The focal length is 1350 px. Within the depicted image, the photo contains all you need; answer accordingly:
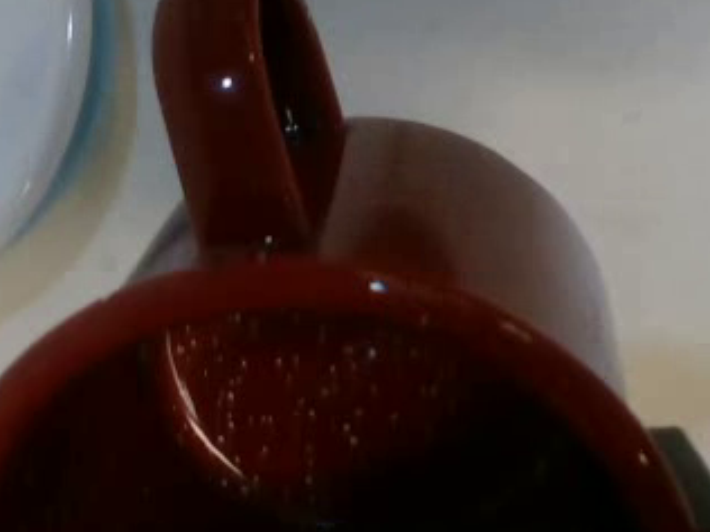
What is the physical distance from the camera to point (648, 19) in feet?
1.09

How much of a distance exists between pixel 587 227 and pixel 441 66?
0.06 metres

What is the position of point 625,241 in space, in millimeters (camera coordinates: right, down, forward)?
(68, -6, 337)

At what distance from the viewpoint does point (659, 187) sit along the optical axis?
1.097ft

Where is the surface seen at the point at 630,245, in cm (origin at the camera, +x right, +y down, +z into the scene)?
(6.9, -0.5, 33.7)

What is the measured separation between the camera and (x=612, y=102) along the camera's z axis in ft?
1.10

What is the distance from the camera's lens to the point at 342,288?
0.13 meters

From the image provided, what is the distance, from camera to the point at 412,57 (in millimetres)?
349

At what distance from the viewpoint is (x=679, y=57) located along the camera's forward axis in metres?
0.33

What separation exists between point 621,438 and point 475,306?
21mm

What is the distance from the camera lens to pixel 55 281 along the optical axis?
37.7 cm

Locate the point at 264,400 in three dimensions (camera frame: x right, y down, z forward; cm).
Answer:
(-1.4, 2.0, 20.5)

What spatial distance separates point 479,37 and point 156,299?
0.23m

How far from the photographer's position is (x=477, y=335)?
0.13m

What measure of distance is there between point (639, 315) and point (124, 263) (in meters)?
0.14

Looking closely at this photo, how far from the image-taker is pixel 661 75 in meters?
0.33

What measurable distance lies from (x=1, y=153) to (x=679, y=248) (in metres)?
0.18
